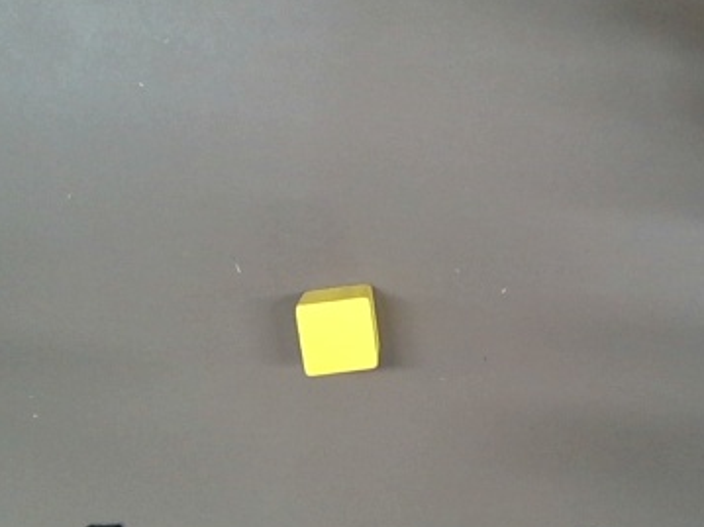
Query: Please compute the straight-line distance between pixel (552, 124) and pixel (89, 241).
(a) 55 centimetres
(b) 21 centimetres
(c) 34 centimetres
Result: c
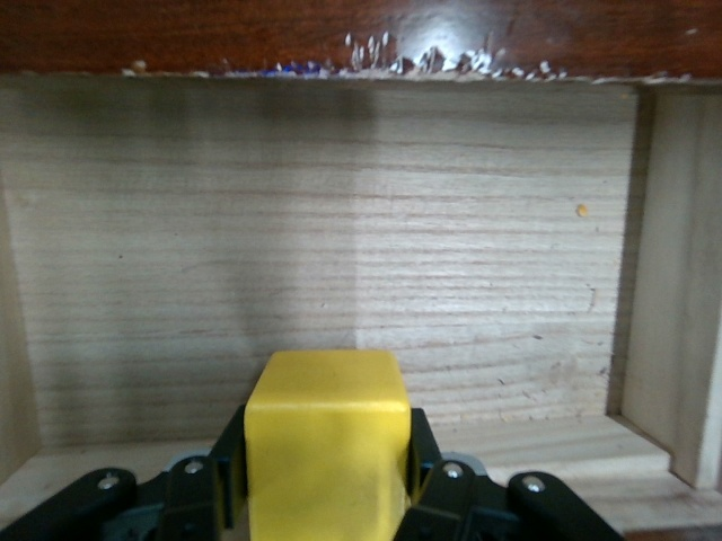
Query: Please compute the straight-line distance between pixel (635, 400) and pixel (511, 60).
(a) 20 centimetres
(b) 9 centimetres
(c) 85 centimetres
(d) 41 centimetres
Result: a
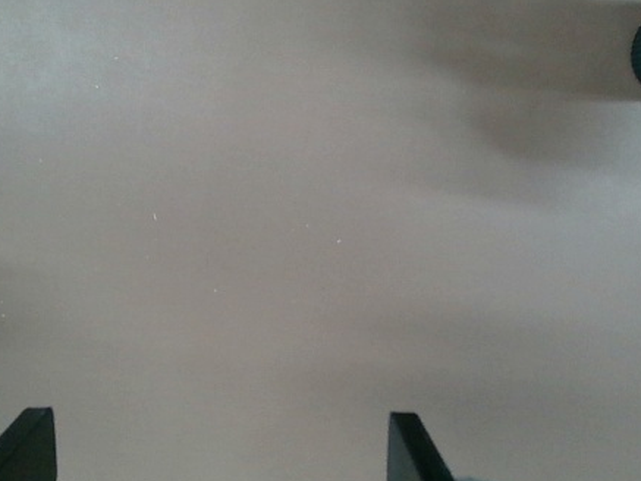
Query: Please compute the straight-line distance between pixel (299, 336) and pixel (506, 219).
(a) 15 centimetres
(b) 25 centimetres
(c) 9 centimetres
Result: b
